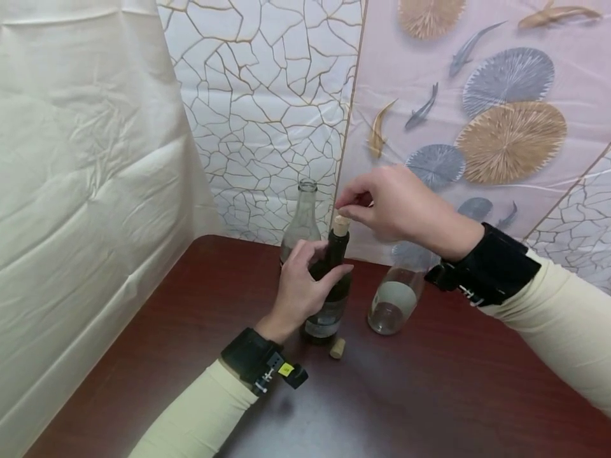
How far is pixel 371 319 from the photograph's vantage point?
0.63 metres

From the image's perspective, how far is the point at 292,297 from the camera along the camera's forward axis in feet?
1.38

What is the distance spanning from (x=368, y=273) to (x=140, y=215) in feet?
1.65

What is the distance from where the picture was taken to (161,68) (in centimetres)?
48.0

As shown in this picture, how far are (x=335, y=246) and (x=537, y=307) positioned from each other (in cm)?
24.5

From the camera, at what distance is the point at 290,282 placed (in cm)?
42.3

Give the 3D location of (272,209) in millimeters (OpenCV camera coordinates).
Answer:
(-73, -48, 683)

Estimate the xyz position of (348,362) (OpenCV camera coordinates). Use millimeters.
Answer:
(80, 272, 562)

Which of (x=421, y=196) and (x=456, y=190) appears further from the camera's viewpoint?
(x=456, y=190)

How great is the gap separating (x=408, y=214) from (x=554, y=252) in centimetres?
52.2

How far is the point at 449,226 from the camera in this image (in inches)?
10.55

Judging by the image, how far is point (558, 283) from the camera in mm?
236

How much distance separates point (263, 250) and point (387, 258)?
312 mm

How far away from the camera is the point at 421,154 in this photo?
508 millimetres

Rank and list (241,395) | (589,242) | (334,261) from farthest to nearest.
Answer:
(589,242) > (334,261) > (241,395)

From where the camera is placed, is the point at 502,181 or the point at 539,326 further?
the point at 502,181

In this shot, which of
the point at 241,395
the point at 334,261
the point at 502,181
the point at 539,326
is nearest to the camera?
the point at 539,326

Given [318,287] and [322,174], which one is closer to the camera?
[318,287]

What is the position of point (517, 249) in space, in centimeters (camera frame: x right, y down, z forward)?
(17.8, 1.9, 24.7)

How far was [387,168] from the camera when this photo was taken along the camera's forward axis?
0.31 m

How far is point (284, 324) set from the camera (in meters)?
0.42

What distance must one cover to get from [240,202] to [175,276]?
23.5 cm

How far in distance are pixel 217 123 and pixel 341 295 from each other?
37.8cm
